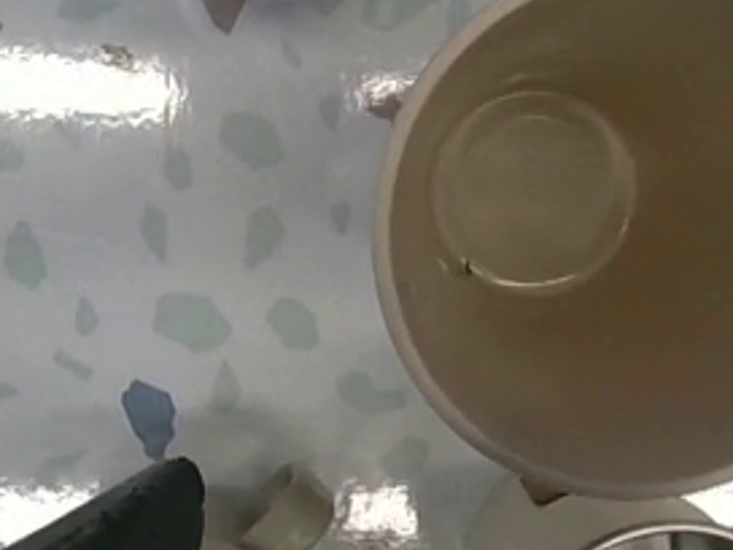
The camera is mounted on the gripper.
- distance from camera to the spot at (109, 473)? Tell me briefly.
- In this image, the depth of the spot at (109, 473) is roughly 29.2 centimetres.
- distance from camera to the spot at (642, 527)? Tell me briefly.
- In this image, the depth of the spot at (642, 527) is roughly 21.7 centimetres.
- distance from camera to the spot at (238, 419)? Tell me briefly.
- In this image, the depth of the spot at (238, 419) is roughly 29.3 centimetres.
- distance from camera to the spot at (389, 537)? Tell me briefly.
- In this image, the depth of the spot at (389, 537) is roughly 29.8 centimetres.
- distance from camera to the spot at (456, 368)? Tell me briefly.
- In this image, the depth of the spot at (456, 368) is roughly 17.8 centimetres.
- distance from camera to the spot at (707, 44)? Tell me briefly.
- In this image, the depth of the spot at (707, 44) is roughly 18.5 centimetres.
